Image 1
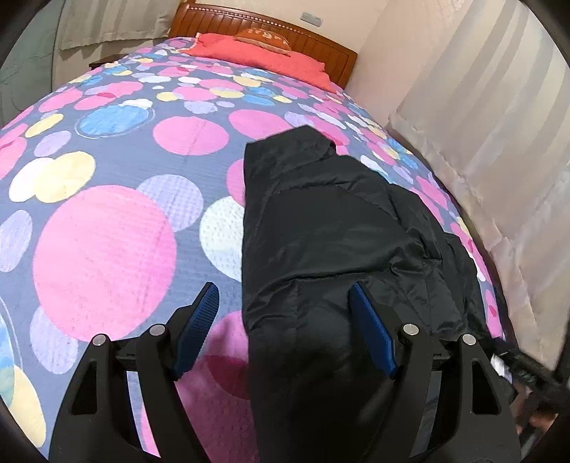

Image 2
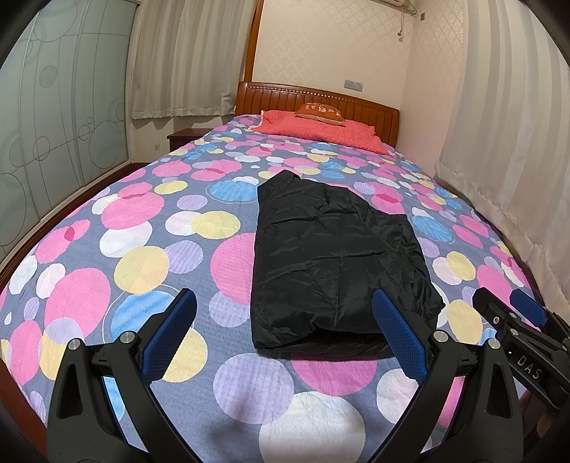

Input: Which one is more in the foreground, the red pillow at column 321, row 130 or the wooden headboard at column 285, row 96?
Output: the red pillow
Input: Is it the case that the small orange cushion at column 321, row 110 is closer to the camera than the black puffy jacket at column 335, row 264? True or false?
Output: false
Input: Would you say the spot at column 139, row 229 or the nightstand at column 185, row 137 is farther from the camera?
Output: the nightstand at column 185, row 137
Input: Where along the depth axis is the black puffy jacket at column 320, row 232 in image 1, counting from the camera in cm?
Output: 15.3 centimetres
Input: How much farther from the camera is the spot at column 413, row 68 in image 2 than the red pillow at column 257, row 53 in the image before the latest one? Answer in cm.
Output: 31.6 centimetres
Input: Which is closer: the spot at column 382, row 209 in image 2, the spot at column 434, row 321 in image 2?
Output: the spot at column 434, row 321 in image 2
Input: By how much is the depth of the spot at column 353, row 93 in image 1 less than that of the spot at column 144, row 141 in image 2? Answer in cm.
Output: 52.9 centimetres
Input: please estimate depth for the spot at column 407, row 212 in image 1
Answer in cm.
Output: 17.9 centimetres
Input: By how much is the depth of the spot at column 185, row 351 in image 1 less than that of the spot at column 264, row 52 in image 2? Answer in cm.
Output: 139.3 centimetres
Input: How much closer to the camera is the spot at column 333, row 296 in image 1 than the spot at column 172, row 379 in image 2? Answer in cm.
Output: 6.3 centimetres
